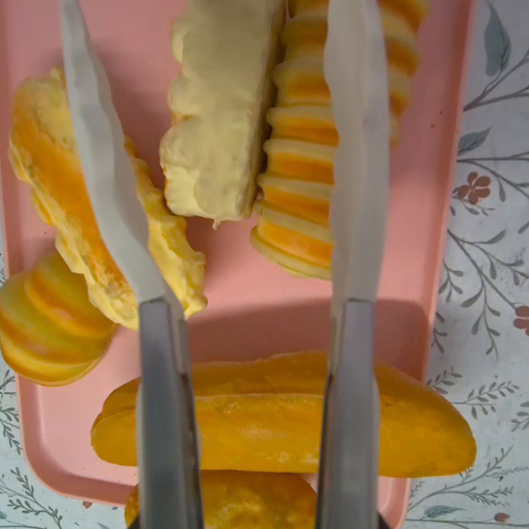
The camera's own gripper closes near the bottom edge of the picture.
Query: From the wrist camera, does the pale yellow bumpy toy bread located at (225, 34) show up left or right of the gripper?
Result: Left
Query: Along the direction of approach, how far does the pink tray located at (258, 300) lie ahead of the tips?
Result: Approximately 0.143m
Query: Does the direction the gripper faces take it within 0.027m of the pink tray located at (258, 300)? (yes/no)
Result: Yes
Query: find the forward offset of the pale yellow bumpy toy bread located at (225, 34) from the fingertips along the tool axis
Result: Approximately 0.119m
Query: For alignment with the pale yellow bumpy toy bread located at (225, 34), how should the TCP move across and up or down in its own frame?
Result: 0.012m left, then 0.110m up
